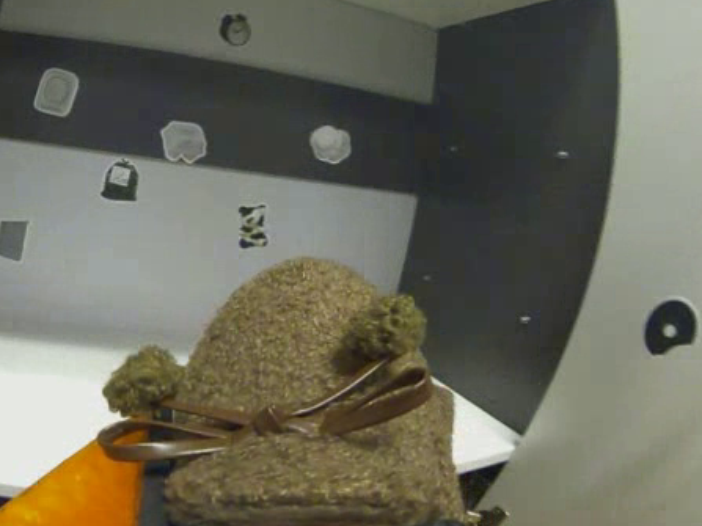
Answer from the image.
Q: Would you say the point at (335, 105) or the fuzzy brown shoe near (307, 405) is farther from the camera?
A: the point at (335, 105)
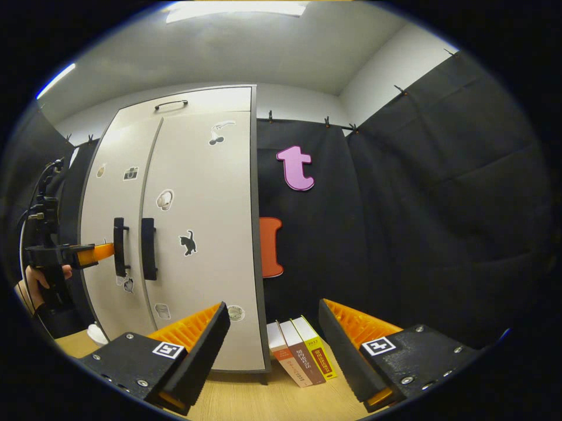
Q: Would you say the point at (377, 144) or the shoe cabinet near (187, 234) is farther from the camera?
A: the point at (377, 144)
